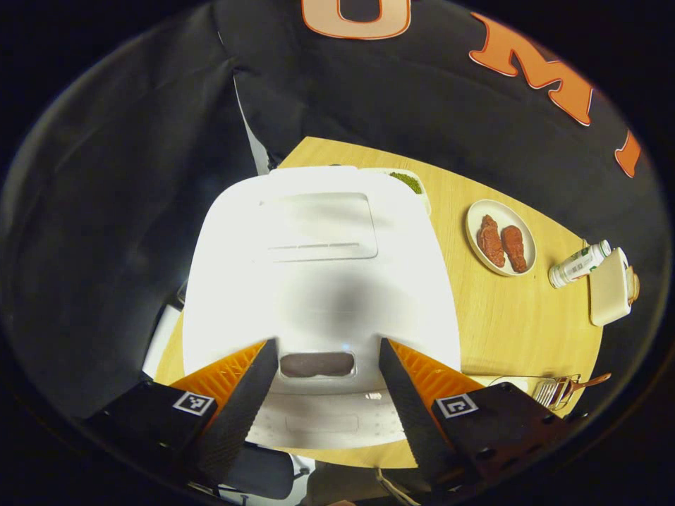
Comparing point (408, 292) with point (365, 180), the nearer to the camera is point (408, 292).
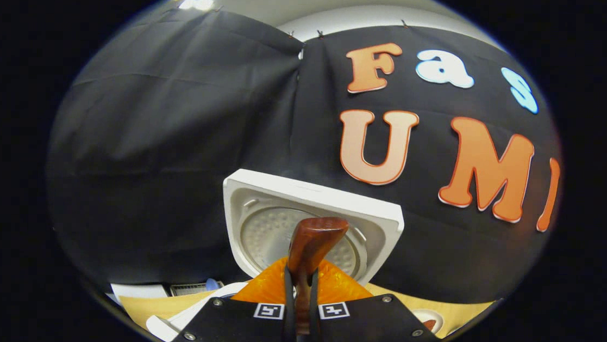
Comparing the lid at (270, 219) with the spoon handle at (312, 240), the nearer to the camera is the spoon handle.
